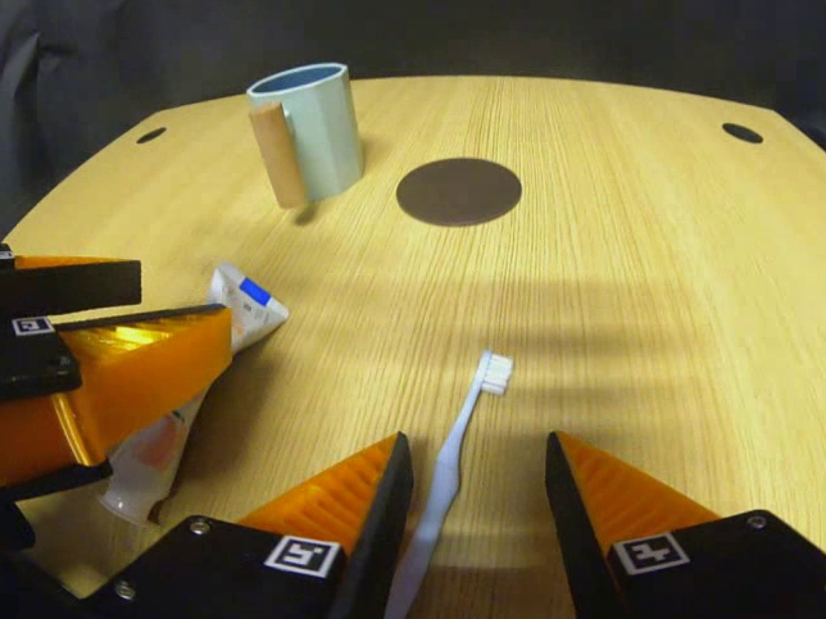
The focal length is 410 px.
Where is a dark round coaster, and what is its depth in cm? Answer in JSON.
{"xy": [459, 192], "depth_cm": 27.6}
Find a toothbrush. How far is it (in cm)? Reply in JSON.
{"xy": [494, 372], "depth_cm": 17.4}
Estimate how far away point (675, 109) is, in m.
0.40
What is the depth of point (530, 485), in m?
0.14
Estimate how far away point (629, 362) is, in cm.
17.6
